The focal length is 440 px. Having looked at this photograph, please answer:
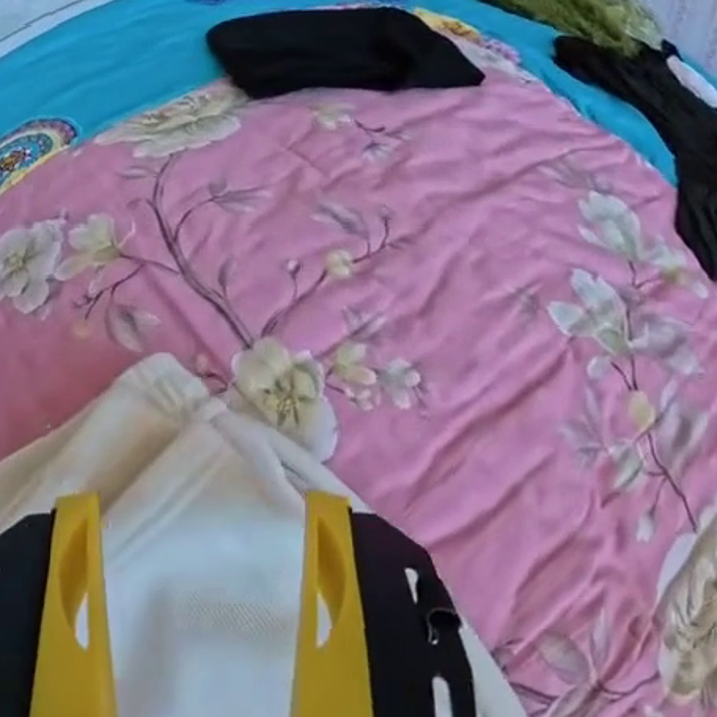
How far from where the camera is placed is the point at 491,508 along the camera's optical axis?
0.930 ft

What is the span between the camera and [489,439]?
0.31 metres

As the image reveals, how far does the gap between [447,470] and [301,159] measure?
1.038 ft

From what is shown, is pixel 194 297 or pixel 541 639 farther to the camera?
pixel 194 297

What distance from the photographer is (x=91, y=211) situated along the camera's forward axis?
0.37 metres

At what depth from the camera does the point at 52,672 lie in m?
0.04

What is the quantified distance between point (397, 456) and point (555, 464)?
0.12 metres

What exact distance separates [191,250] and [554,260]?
31.4cm

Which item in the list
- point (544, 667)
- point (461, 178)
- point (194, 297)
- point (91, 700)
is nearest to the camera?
point (91, 700)

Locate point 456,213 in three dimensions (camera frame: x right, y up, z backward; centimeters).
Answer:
(9.2, 13.1, -40.6)

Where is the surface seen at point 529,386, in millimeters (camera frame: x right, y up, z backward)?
(128, -14, -334)

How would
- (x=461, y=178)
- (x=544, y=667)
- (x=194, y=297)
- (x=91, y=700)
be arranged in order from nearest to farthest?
(x=91, y=700)
(x=544, y=667)
(x=194, y=297)
(x=461, y=178)

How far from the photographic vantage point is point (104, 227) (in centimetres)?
35.9

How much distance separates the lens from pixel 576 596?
0.27 metres

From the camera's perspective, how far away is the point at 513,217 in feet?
1.37

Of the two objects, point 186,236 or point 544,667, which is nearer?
point 544,667

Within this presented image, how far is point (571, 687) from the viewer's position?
23.2 cm

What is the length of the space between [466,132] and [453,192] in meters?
0.11

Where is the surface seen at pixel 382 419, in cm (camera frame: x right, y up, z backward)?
(1.6, -3.9, -29.7)

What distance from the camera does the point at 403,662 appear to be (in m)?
0.07

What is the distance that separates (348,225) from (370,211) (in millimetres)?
28

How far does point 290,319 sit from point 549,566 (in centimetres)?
24.7

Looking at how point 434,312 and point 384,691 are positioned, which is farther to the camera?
point 434,312
